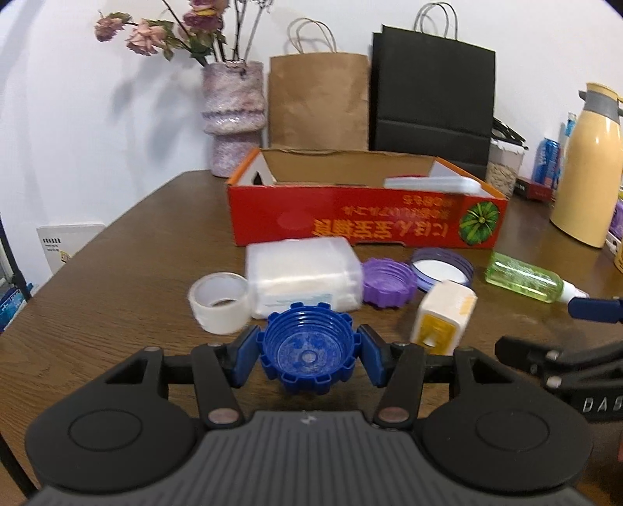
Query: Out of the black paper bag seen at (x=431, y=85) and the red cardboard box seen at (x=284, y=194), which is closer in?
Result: the red cardboard box
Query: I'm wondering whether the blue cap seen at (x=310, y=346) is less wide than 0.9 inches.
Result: no
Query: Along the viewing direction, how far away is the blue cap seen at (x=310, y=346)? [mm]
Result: 145 millimetres
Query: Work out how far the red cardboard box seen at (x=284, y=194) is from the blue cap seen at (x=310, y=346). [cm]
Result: 17.4 centimetres
